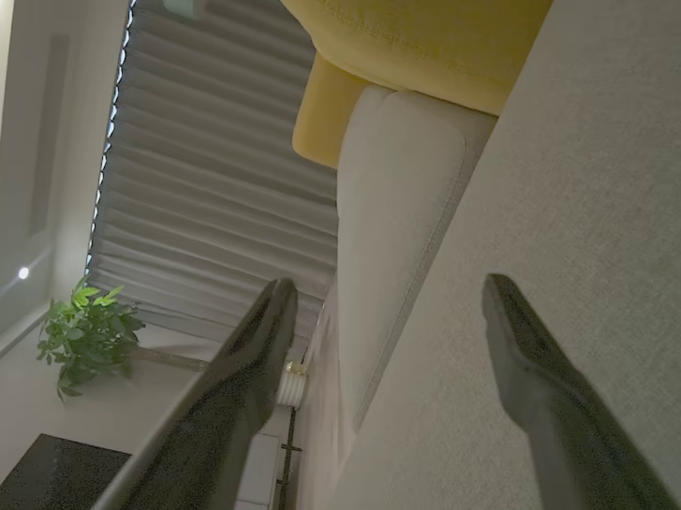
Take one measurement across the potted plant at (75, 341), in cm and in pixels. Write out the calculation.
Physical size ~ 80.1 cm
Edges: (40, 359), (134, 314)
Apparent size = sqrt((134 - 40)**2 + (359 - 314)**2) = 104 px
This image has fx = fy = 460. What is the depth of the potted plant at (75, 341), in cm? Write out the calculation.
Depth = focal length * physical size / apparent size = 460 * 80.1 / 104 = 354.3 cm
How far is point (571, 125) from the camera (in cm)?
28.2
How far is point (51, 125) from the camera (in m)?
3.472
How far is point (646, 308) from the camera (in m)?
0.188
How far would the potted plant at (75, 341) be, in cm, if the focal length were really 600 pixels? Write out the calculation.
Depth = focal length * physical size / apparent size = 600 * 80.1 / 104 = 462.1 cm
